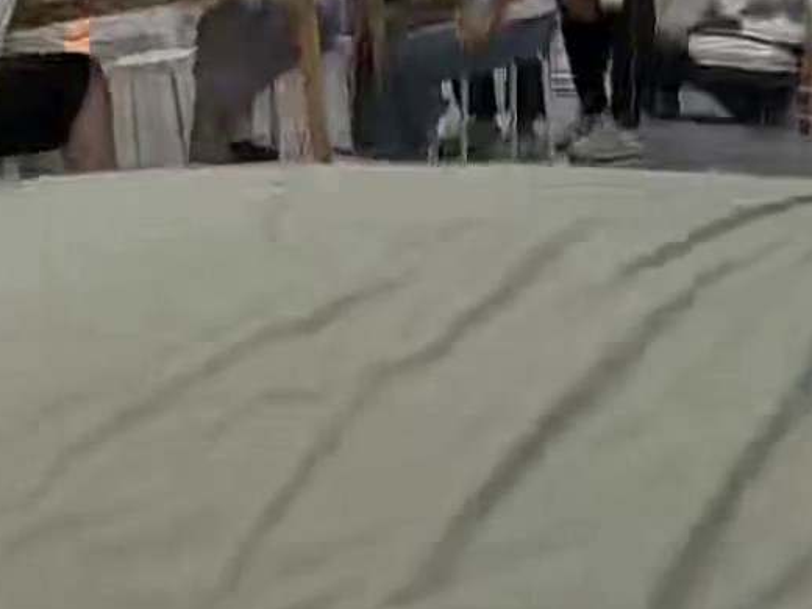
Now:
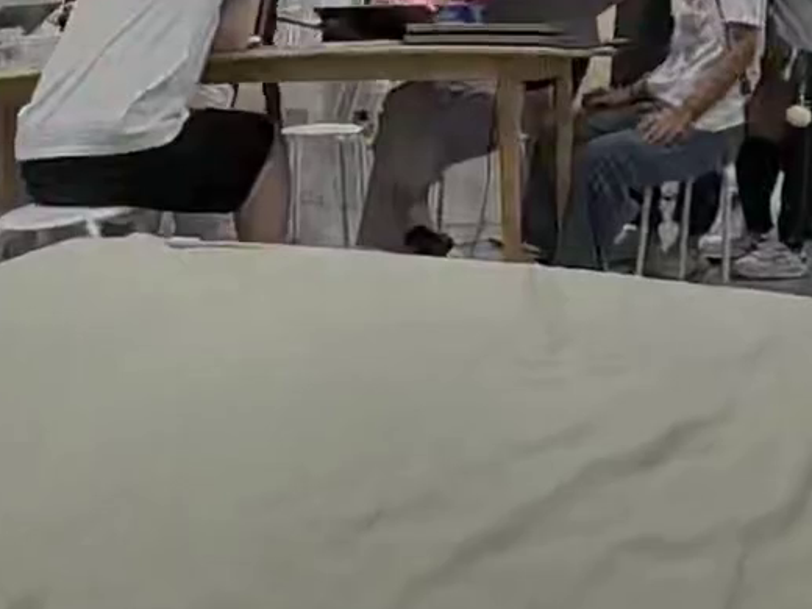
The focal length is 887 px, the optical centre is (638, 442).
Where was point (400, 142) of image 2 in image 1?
[219, 62]
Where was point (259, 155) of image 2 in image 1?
[79, 92]
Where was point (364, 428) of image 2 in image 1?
[84, 327]
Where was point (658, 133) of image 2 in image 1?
[473, 25]
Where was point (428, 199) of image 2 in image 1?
[253, 114]
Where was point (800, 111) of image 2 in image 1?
out of view
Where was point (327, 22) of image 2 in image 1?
out of view
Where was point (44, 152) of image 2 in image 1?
out of view
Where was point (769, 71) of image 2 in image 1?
out of view
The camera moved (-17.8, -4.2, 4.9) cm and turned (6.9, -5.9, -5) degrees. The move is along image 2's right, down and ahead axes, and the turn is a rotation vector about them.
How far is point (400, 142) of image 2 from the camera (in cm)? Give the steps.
Match in image 1: (219, 62)
Lens distortion: too large to triangulate
Depth by eye ~ 237.4 cm
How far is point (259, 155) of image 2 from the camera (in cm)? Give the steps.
Match in image 1: (79, 92)
Lens distortion: too large to triangulate
Depth by eye ~ 182.5 cm
